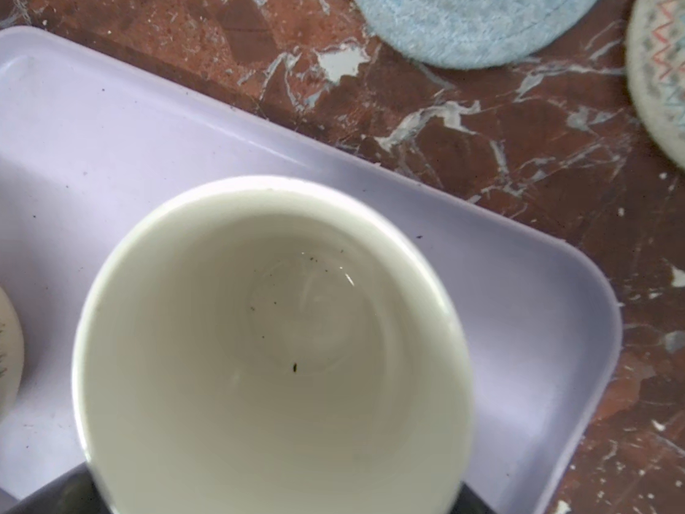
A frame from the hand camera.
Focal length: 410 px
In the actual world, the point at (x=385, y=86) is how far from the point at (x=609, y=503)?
7.2in
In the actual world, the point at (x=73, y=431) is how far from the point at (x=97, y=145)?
5.3in
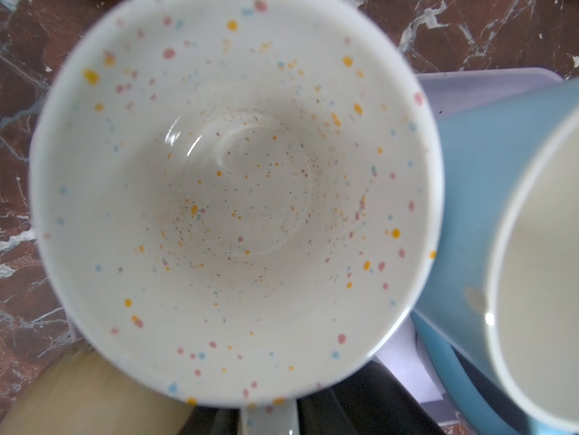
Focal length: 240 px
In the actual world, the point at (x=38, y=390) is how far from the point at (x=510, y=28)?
11.4in
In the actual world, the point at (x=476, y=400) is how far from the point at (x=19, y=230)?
9.6in
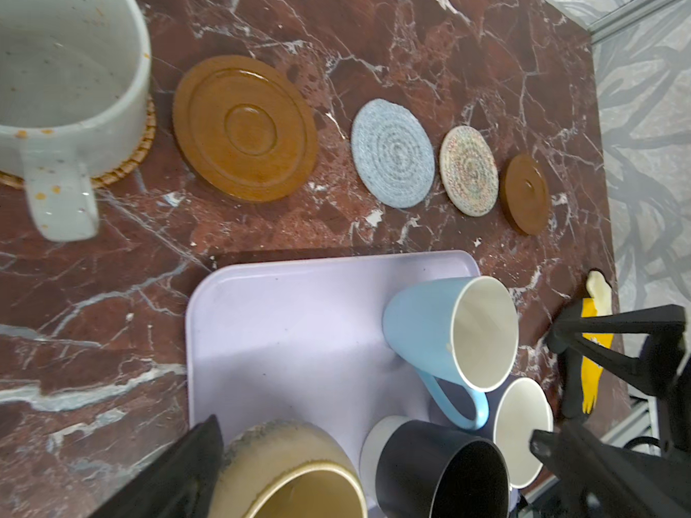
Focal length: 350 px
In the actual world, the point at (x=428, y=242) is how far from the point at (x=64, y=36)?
12.7in
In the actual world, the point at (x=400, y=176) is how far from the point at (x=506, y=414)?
10.3in
